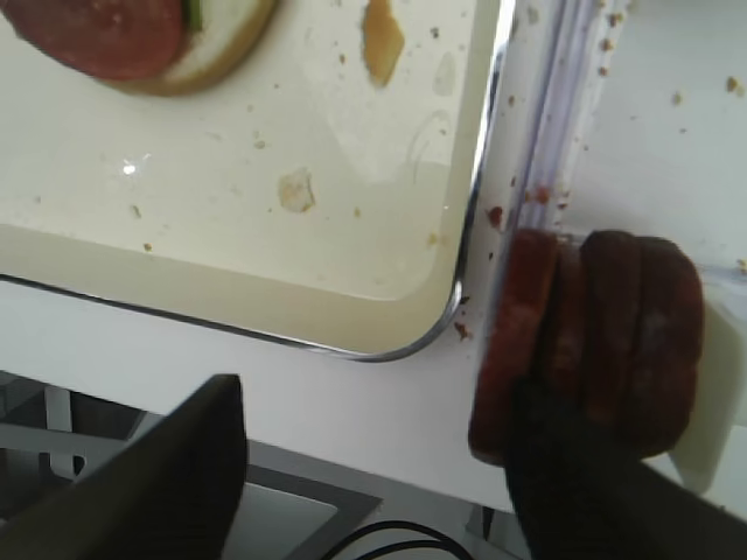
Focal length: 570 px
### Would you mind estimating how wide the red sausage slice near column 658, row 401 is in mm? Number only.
13

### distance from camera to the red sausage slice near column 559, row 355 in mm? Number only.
122

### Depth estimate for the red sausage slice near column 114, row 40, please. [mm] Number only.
156

